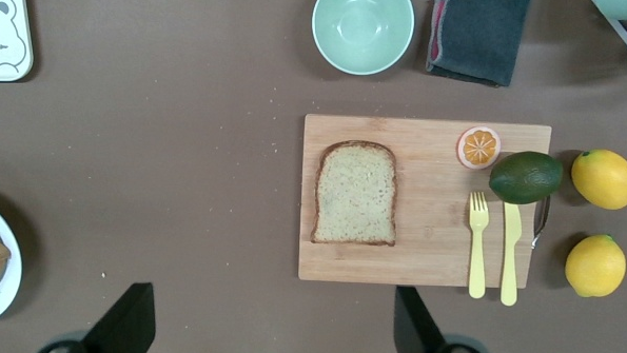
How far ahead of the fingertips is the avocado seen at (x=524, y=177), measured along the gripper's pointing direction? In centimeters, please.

About 32.7 cm

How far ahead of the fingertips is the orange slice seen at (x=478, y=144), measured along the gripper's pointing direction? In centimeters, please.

About 37.7 cm

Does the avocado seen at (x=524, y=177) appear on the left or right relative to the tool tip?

Right

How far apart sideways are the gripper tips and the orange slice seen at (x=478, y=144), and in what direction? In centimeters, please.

Right: 24.5 cm

